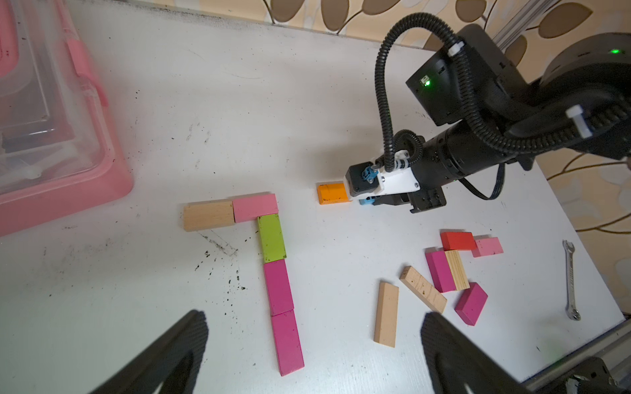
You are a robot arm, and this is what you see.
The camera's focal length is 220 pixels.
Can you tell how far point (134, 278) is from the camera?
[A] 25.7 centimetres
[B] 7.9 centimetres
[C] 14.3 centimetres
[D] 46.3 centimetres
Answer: A
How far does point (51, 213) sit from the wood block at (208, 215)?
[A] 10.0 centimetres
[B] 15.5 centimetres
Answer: B
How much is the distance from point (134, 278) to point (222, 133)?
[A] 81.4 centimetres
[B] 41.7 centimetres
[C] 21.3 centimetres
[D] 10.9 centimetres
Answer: C
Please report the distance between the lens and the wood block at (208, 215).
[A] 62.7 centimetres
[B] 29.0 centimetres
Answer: B
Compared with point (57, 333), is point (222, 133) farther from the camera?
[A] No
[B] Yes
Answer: B
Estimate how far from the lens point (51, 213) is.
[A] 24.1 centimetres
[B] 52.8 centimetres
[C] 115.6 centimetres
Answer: A
